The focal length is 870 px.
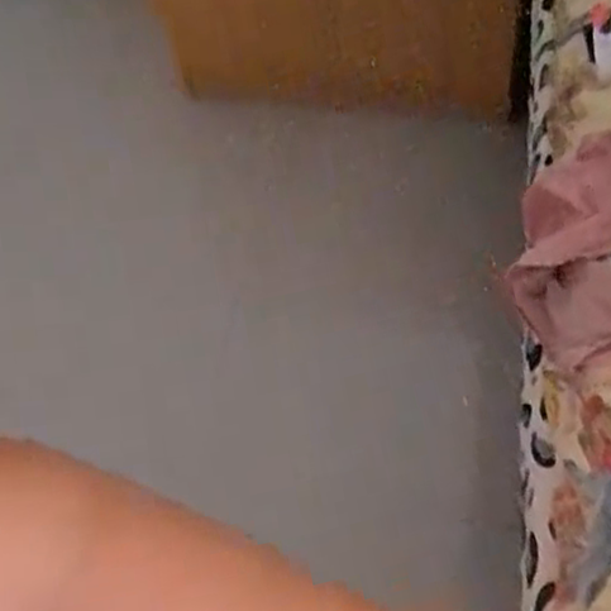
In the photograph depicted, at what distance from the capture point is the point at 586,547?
491mm

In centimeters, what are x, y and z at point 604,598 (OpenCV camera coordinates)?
(15.8, 15.5, 45.9)

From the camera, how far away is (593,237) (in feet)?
1.971

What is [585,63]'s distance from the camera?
70.8 centimetres

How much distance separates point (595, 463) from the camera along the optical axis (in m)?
0.509

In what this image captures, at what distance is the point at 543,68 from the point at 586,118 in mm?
210

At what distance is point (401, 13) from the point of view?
1.412m

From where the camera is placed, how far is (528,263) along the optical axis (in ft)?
1.982

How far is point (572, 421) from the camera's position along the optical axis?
0.552 meters

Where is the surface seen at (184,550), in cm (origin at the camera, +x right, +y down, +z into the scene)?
(-4.3, 8.9, 33.1)

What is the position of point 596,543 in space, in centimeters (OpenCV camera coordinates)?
(16.3, 13.3, 48.4)

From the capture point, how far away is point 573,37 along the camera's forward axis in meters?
0.733

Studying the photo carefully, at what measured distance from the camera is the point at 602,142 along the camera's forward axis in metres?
0.626
